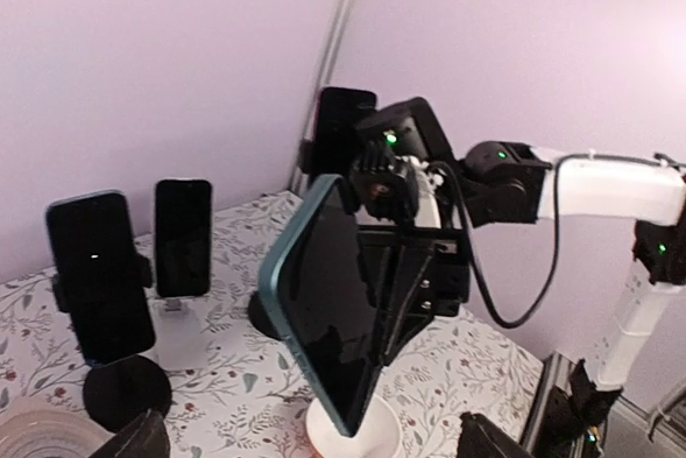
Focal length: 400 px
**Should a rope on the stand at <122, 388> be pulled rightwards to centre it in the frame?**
yes

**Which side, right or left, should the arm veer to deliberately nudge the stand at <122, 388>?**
left

